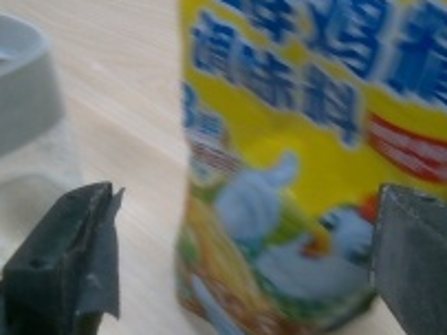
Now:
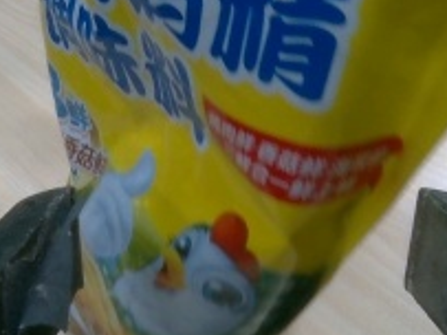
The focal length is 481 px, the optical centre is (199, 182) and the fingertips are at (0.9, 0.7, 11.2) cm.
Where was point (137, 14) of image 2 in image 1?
[311, 52]
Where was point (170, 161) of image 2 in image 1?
[314, 158]
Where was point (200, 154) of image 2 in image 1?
[347, 152]
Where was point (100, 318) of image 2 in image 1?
[235, 289]
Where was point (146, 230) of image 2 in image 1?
[292, 212]
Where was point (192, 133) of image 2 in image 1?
[338, 136]
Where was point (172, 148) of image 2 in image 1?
[315, 148]
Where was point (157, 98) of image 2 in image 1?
[305, 110]
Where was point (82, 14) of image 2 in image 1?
[244, 49]
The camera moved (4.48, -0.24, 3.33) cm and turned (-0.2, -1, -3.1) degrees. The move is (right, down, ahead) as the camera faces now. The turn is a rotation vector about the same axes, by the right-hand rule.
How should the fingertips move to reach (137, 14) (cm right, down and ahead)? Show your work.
Same point in image 1: (311, 52)
Lens distortion: small
With the camera's turn undone = (311, 52) rotated by (0.2, 1, 3.1) degrees = (327, 56)
Parallax in x = 327 - 137 = 190 px
Pixels from centre = 327 - 199 = 128 px
Depth = (focal length * move right - pixels from centre * move ahead) / parallax = (481 * 4.48 - 128 * 3.33) / 190 = (2154.88 - 426.24) / 190 = 1728.64 / 190 = 9.1 cm
Right of the camera = (x - centre x) * depth / focal length = (137 - 199) * 9.1 / 481 = -1.2 cm
Down from the camera = (y - centre y) * depth / focal length = (14 - 182) * 9.1 / 481 = -3.2 cm
Offset = (right, down, depth) - fingertips = (-1.2, -3.2, 9.1) - (0.9, 0.7, 11.2) = (-2.1, -3.9, -2.1) cm
Between the fingers? no
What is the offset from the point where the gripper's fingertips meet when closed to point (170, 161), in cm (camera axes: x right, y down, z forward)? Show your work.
Same point in image 1: (314, 158)
Lens distortion: small
With the camera's turn undone = (314, 158) rotated by (0.2, 1, 3.1) degrees = (324, 163)
Parallax in x = 324 - 170 = 154 px
Pixels from centre = 324 - 199 = 125 px
Depth = (focal length * move right - pixels from centre * move ahead) / parallax = (481 * 4.48 - 125 * 3.33) / 154 = (2154.88 - 416.25) / 154 = 1738.63 / 154 = 11.3 cm
Right of the camera = (x - centre x) * depth / focal length = (170 - 199) * 11.3 / 481 = -0.7 cm
Down from the camera = (y - centre y) * depth / focal length = (161 - 182) * 11.3 / 481 = -0.5 cm
Offset = (right, down, depth) - fingertips = (-0.7, -0.5, 11.3) - (0.9, 0.7, 11.2) = (-1.6, -1.2, 0.1) cm
Between the fingers? maybe
